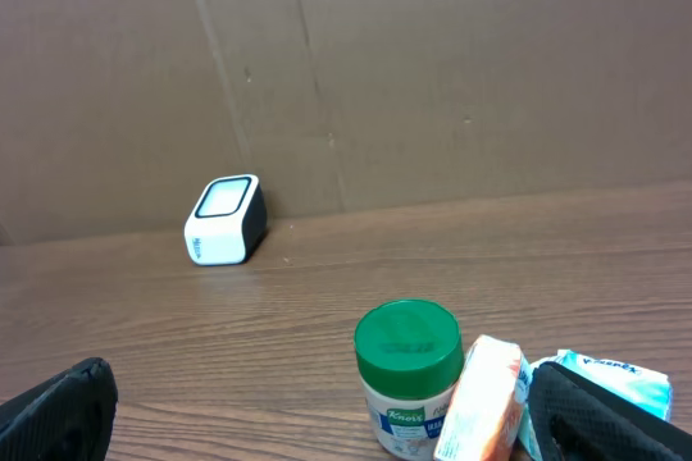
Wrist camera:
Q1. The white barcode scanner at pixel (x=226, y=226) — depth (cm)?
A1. Roughly 55.4 centimetres.

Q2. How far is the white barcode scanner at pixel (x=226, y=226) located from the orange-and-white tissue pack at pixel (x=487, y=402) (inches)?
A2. Around 16.2 inches.

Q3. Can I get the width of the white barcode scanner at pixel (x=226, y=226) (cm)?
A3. About 11.4 centimetres, judging by the image.

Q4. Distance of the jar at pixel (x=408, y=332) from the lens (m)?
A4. That's 0.255 metres.

